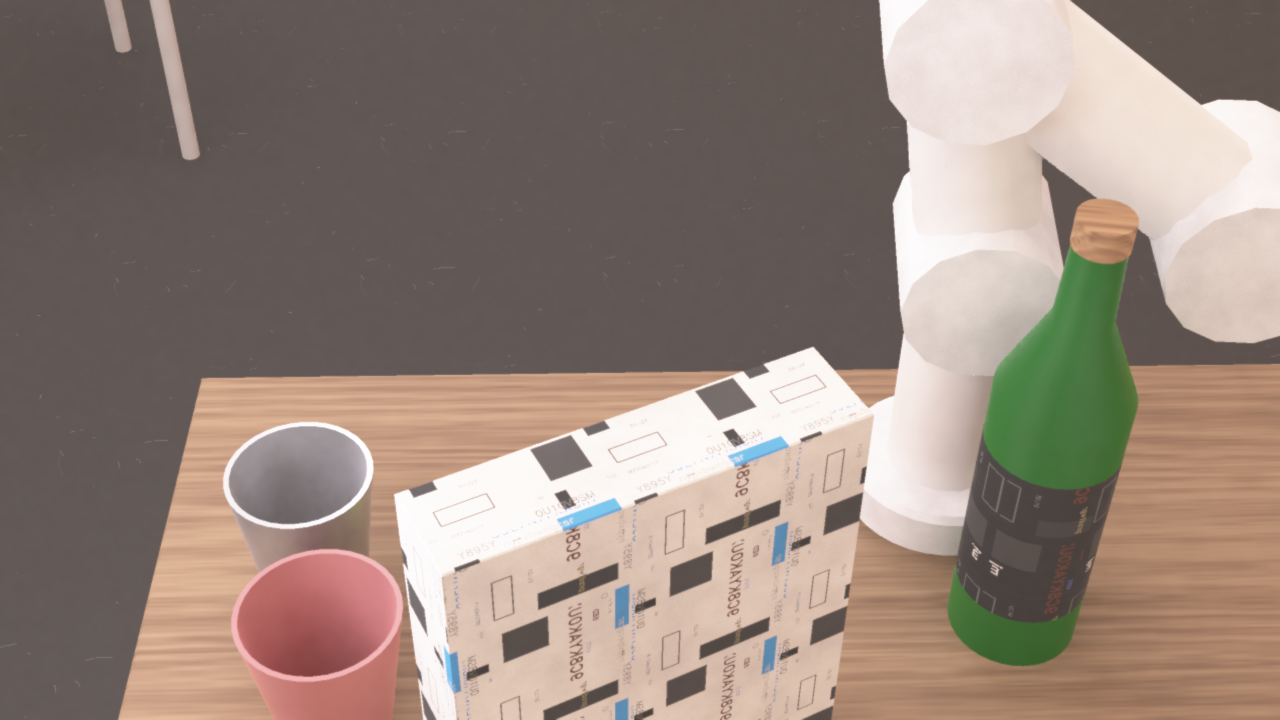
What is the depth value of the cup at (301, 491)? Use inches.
40.0 in.
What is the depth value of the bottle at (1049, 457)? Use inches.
34.3 in.
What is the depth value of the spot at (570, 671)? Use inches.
29.8 in.
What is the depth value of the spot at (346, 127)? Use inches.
111.5 in.
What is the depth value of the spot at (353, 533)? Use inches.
37.8 in.
